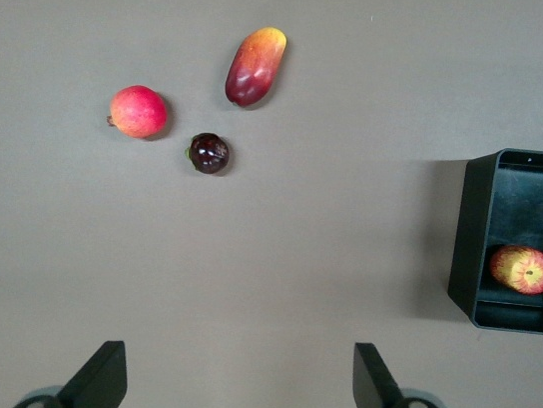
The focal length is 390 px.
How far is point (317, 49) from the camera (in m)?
0.590
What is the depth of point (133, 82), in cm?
60.9
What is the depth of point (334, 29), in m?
0.586
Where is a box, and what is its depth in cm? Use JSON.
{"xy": [516, 202], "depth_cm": 59.5}
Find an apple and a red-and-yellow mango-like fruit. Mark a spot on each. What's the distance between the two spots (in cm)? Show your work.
Apple: pixel (521, 267), depth ≈ 54.1 cm
Red-and-yellow mango-like fruit: pixel (259, 54), depth ≈ 54.3 cm
Gap in the image plane ≈ 47.6 cm
Depth gap = 54.3 - 54.1 = 0.2 cm
Straight-line distance = sqrt(gap in the image plane^2 + depth gap^2) = sqrt(47.6^2 + 0.2^2) = 47.6 cm
